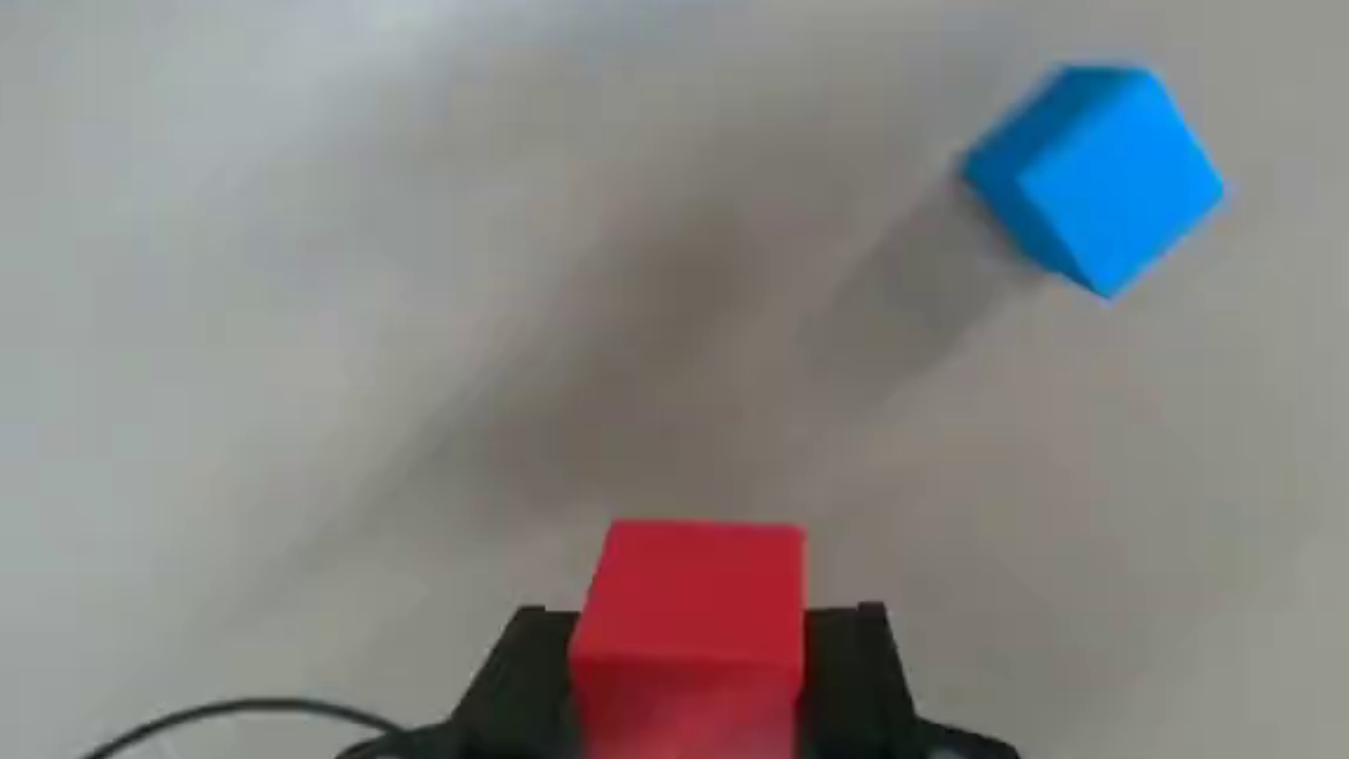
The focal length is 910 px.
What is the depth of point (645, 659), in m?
0.12
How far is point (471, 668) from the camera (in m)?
0.23
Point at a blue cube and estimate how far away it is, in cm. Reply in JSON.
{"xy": [1096, 177], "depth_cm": 18.9}
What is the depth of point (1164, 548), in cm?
26.5
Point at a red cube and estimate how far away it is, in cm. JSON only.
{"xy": [689, 694], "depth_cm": 12.0}
